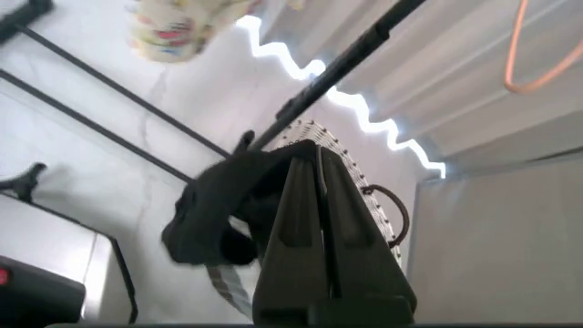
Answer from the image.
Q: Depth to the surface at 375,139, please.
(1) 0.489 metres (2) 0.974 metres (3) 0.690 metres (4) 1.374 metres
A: (4) 1.374 metres
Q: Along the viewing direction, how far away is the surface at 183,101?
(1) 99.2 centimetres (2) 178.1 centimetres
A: (1) 99.2 centimetres
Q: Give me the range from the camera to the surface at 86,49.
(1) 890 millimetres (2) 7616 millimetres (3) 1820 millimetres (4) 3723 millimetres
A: (1) 890 millimetres
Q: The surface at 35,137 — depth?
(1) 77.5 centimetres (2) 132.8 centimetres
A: (1) 77.5 centimetres
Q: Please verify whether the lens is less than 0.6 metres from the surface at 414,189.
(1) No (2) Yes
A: (1) No
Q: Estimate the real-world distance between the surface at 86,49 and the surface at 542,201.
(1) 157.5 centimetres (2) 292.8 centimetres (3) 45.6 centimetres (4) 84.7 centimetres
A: (1) 157.5 centimetres
